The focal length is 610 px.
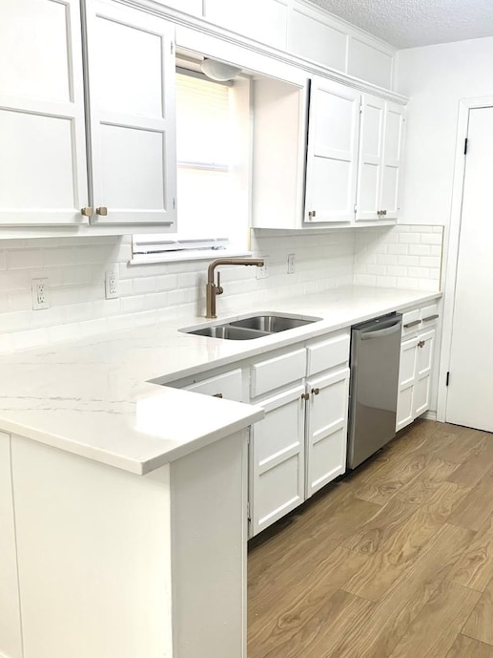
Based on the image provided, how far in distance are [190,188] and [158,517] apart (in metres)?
2.16

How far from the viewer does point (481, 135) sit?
13.2 ft

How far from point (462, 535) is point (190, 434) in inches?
76.7

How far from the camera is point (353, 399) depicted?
3.32 metres

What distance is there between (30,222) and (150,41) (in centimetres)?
88

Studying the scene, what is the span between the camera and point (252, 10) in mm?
2886

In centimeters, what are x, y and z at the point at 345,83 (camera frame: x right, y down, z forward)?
(58, -144, 358)

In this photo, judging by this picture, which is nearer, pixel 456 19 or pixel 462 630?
pixel 462 630

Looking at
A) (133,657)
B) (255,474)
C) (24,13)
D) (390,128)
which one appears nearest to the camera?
(133,657)

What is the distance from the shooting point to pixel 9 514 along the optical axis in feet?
5.97

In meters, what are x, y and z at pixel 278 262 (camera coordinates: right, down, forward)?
(0.20, -0.42, 3.79)

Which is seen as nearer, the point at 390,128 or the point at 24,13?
the point at 24,13

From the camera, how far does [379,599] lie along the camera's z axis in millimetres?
2393

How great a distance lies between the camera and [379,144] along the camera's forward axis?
398 centimetres

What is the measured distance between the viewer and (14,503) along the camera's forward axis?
5.89 feet

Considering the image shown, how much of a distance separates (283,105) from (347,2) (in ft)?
2.09

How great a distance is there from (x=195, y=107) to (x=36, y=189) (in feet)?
4.90

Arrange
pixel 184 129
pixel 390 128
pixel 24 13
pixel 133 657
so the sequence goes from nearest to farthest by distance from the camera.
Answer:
pixel 133 657
pixel 24 13
pixel 184 129
pixel 390 128

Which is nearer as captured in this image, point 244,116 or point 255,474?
point 255,474

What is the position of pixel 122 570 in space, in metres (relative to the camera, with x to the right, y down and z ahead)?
(-0.32, 0.63, 1.58)

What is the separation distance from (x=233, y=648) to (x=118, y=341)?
1.28 m

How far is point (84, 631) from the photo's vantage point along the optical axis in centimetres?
169

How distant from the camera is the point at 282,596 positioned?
239 cm
